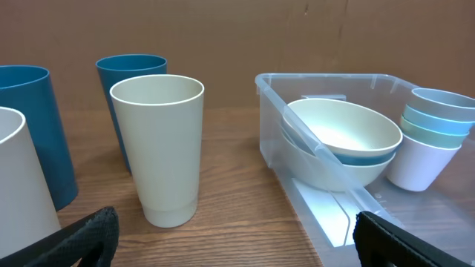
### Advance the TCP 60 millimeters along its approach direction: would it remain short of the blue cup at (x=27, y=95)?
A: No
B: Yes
B: Yes

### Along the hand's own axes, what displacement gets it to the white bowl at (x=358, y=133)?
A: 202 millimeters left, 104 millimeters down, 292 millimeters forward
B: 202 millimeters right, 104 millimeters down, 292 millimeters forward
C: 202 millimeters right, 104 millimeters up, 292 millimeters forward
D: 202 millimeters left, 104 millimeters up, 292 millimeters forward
B: 202 millimeters right, 104 millimeters down, 292 millimeters forward

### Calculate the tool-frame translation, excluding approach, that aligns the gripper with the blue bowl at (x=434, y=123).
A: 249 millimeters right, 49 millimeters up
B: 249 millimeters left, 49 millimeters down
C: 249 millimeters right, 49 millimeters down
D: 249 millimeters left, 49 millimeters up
C: 249 millimeters right, 49 millimeters down

